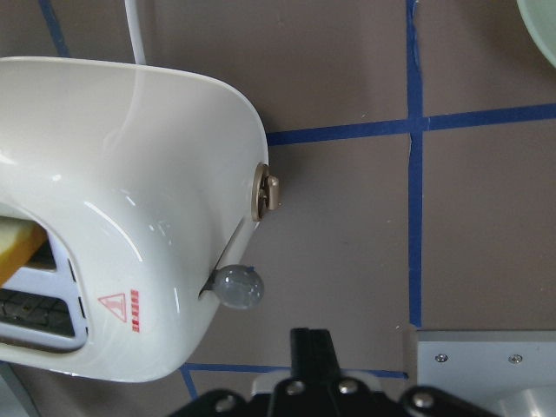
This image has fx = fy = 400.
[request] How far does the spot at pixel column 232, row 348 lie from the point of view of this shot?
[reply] 40.9 cm.
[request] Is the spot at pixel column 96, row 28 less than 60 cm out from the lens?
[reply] Yep.
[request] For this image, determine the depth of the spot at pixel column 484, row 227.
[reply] 29.9 cm.
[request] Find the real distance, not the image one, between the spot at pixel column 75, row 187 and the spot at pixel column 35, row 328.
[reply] 9.6 cm.
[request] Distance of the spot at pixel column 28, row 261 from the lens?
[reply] 18.1 cm.
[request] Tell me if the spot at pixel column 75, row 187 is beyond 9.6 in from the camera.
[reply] Nope.
